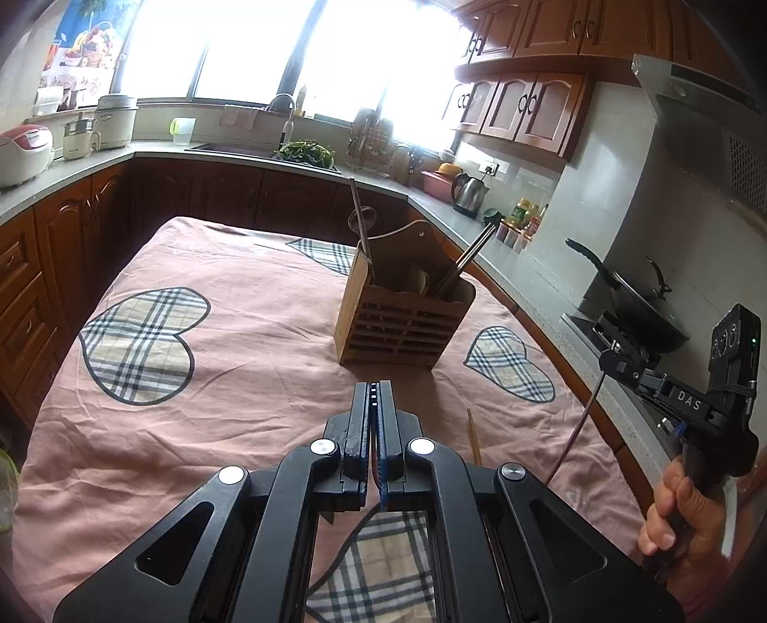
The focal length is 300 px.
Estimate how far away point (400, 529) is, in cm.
21.2
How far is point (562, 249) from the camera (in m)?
0.885
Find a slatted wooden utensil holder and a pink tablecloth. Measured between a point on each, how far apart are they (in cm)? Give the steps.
Slatted wooden utensil holder: at (405, 319), depth ≈ 35.2 cm
Pink tablecloth: at (249, 336), depth ≈ 34.9 cm
Offset across the image ≈ 19.4 cm
Depth offset = 35.2 − 34.9 = 0.3 cm
Total distance = √(offset across the image² + depth offset²) = √(19.4² + 0.3²) = 19.4 cm
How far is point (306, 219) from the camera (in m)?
1.377
